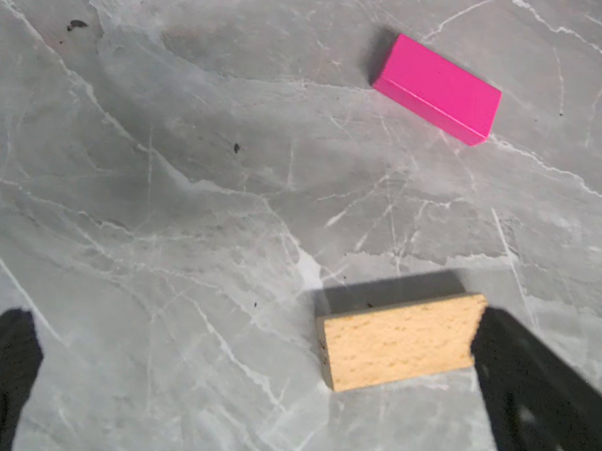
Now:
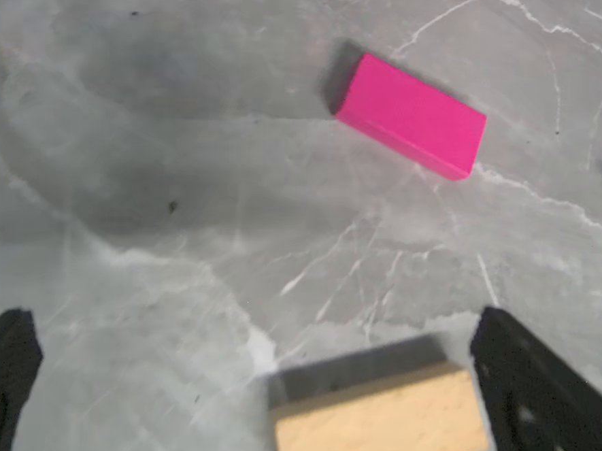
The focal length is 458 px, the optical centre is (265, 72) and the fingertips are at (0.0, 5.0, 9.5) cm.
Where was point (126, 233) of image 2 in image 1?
[198, 167]
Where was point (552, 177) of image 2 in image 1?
[556, 150]
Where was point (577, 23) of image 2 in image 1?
[578, 26]
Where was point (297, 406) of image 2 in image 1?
[339, 315]
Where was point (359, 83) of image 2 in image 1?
[394, 59]
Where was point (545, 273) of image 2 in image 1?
[549, 228]
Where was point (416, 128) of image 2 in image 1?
[442, 98]
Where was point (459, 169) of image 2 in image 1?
[478, 133]
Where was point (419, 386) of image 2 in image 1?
[443, 303]
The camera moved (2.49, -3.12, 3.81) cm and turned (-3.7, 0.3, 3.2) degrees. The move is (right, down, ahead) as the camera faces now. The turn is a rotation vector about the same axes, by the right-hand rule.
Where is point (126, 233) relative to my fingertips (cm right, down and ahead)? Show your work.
In image 1: (198, 167)
Lens distortion: small
With the camera's turn undone = (198, 167) rotated by (3.7, -0.3, -3.2) degrees = (201, 140)
Parallax in y = 140 - 233 = -93 px
Pixels from centre = 140 - 72 = 68 px
Depth = (focal length · move down - pixels from centre · move ahead) / parallax = (458 · (-3.12) - 68 · 3.81) / (-93) = (-1428.96 - 259.08) / (-93) = -1688.04 / (-93) = 18.2 cm
Right of the camera ≈ -5.5 cm
Down from the camera ≈ 6.0 cm
Offset = (right, down, depth) - fingertips = (-5.5, 6.0, 18.2) - (0.0, 5.0, 9.5) = (-5.5, 1.0, 8.7) cm
Between the fingers? no
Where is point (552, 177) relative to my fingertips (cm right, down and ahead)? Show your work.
In image 1: (556, 150)
Lens distortion: small
With the camera's turn undone = (556, 150) rotated by (3.7, -0.3, -3.2) degrees = (553, 104)
Parallax in y = 104 - 177 = -73 px
Pixels from centre = 104 - 72 = 32 px
Depth = (focal length · move down - pixels from centre · move ahead) / parallax = (458 · (-3.12) - 32 · 3.81) / (-73) = (-1428.96 - 121.92) / (-73) = -1550.88 / (-73) = 21.2 cm
Right of the camera ≈ 13.3 cm
Down from the camera ≈ 4.6 cm
Offset = (right, down, depth) - fingertips = (13.3, 4.6, 21.2) - (0.0, 5.0, 9.5) = (13.3, -0.4, 11.7) cm
Between the fingers? no
